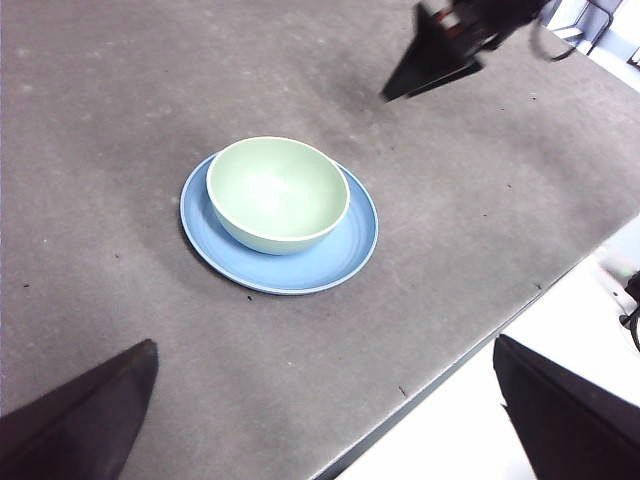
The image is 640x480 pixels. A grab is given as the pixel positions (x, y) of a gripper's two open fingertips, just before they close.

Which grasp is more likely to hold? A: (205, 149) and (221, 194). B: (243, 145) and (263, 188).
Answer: B

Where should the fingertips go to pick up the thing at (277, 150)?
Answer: [[282, 203], [351, 242]]

